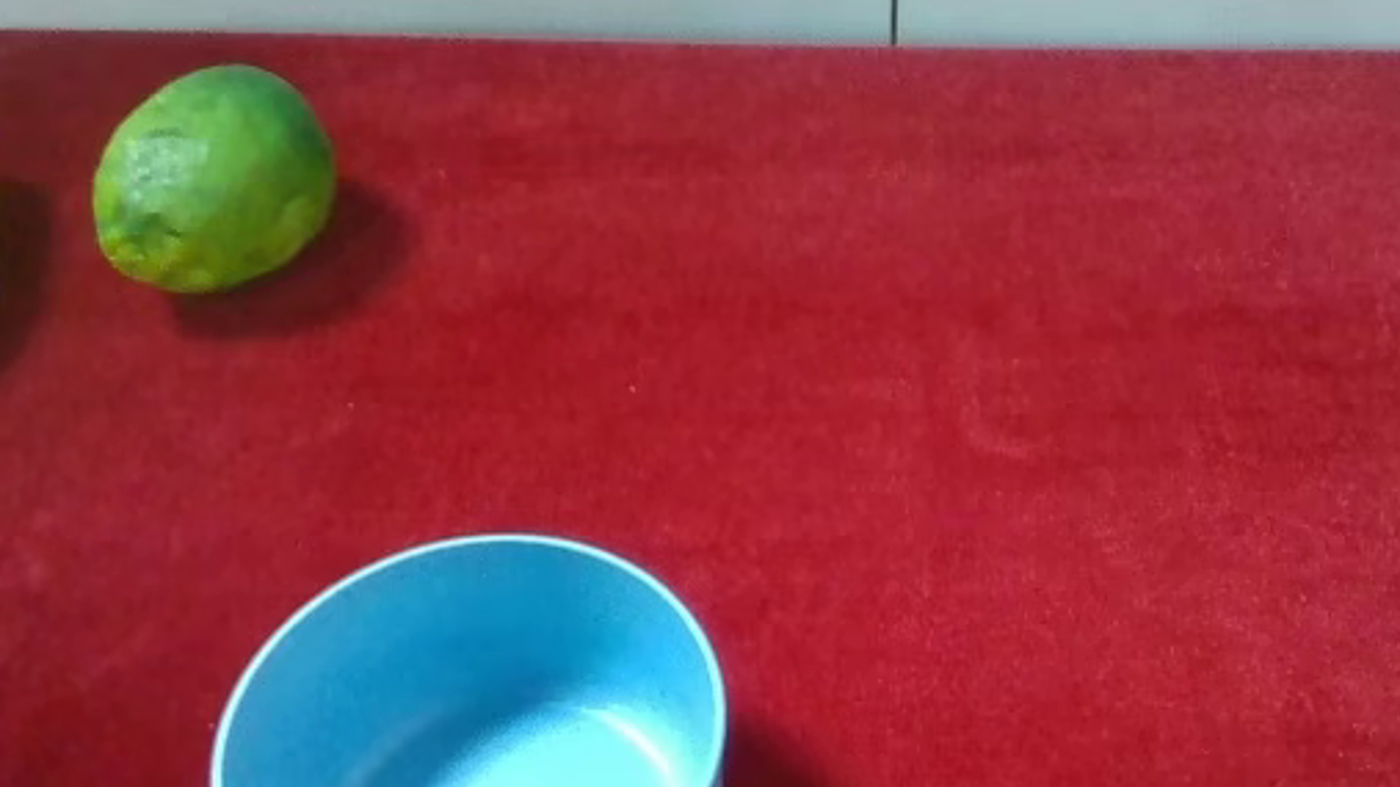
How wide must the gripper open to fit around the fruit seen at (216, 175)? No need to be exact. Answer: 79 mm
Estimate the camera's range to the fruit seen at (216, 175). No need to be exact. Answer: 529 mm
